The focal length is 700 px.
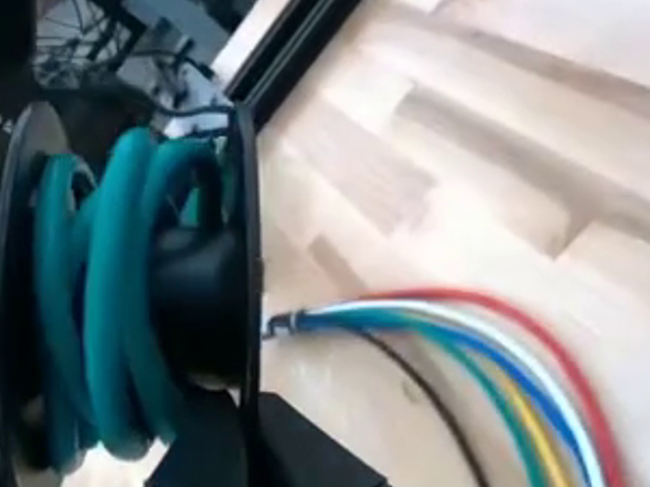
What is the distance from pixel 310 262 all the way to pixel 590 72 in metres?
0.192

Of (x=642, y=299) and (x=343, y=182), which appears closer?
(x=642, y=299)

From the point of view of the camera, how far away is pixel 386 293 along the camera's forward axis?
416 millimetres

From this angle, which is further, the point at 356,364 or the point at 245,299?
the point at 356,364

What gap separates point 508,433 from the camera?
32.5 cm

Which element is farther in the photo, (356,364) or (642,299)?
(356,364)

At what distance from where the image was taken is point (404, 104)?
0.494 metres

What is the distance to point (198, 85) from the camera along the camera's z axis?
0.696 m

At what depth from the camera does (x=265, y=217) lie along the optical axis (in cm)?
54.7

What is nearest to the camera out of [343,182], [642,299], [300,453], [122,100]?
[300,453]

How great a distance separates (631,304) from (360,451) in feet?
0.477

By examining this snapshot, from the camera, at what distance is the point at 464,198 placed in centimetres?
41.3

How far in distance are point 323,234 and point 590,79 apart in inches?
7.03

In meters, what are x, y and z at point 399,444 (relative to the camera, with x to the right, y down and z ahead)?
(0.036, 0.101, 0.360)

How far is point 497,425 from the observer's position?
330 mm

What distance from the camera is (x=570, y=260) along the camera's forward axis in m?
0.349

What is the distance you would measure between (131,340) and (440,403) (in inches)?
10.79

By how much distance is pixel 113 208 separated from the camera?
107 mm

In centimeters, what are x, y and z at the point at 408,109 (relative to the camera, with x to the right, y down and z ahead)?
(5.2, -8.7, 48.8)

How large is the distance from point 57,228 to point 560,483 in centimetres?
25.3

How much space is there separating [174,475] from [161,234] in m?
0.050

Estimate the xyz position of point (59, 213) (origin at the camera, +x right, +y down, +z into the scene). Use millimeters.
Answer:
(-43, -5, 109)

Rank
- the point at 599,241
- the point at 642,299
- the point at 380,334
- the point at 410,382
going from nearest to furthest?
the point at 642,299 → the point at 599,241 → the point at 410,382 → the point at 380,334
